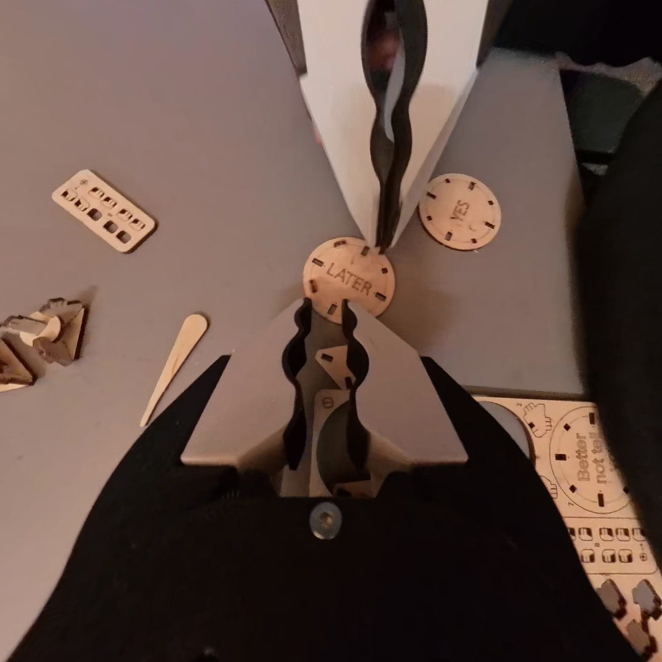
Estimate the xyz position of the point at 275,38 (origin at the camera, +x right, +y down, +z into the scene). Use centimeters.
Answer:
(-3.8, -19.9, 18.9)

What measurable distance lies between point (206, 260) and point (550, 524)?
0.17 metres

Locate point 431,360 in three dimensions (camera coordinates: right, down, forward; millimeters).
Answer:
(34, 10, 95)

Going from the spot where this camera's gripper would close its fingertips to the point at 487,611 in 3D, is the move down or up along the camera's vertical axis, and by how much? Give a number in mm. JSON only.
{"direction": "down", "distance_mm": 55}

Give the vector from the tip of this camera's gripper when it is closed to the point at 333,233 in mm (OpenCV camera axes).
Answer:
(2, -44, 13)

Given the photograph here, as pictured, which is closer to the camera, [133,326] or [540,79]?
[133,326]

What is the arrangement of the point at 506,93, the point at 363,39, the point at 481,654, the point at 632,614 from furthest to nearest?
1. the point at 506,93
2. the point at 632,614
3. the point at 363,39
4. the point at 481,654

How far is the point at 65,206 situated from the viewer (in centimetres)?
15.1

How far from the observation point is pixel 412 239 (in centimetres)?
16.9

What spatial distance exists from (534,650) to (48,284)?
21.6 cm

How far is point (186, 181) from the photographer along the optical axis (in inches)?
6.44

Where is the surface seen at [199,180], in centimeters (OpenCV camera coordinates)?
(-7.8, -8.9, 16.4)

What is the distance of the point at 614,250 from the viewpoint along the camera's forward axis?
0.503 feet

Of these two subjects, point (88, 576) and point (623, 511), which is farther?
point (623, 511)

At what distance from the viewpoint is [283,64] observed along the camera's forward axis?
0.19 meters

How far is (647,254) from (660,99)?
0.268 ft

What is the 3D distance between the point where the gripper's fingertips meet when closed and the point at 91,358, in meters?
0.12

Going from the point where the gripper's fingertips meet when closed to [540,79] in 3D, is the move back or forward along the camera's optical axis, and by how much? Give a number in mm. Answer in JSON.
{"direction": "forward", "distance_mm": 50}

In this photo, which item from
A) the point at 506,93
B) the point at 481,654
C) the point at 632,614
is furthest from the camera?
the point at 506,93

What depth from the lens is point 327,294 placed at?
6.14 inches

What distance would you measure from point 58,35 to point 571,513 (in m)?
0.41

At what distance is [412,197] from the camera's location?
113 millimetres

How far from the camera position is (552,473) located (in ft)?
0.48

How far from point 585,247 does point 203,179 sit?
0.758 feet

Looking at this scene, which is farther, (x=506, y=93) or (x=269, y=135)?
(x=506, y=93)

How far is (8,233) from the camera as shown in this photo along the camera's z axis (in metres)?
0.15

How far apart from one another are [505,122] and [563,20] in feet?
0.24
